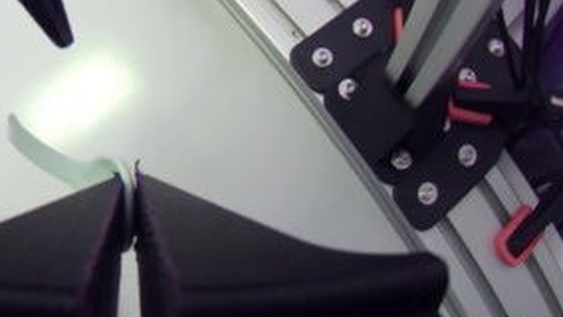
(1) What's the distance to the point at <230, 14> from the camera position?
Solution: 371 millimeters
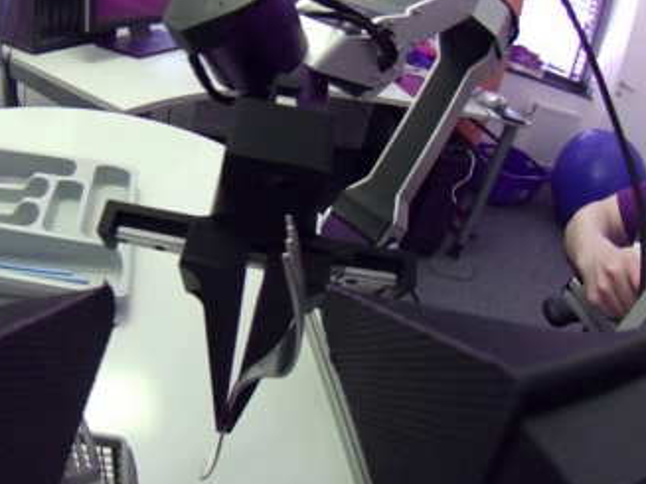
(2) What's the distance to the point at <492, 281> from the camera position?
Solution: 2051 millimeters
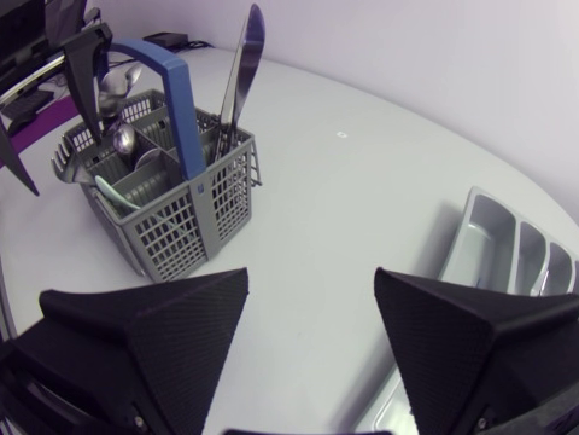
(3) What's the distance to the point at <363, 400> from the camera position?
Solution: 201 millimeters
